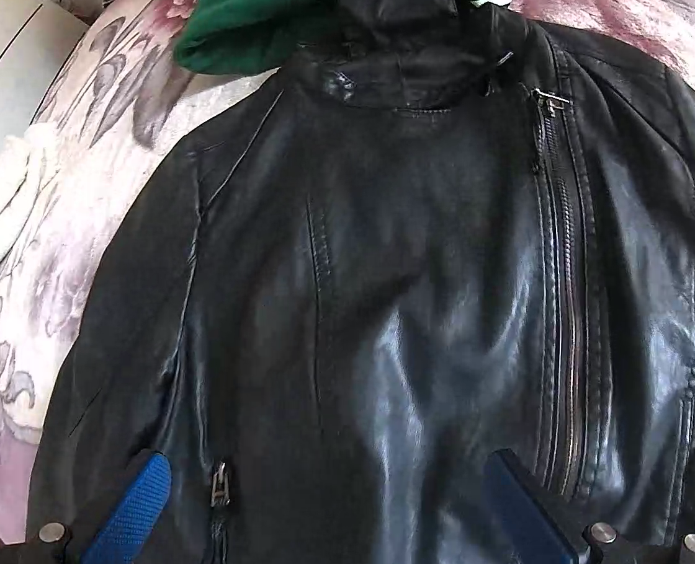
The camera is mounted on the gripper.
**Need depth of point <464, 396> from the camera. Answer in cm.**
17.2 centimetres

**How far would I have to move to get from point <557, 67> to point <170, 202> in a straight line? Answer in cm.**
28.2 centimetres

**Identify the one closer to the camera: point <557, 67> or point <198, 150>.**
Point <557, 67>

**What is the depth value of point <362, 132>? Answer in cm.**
23.7 centimetres

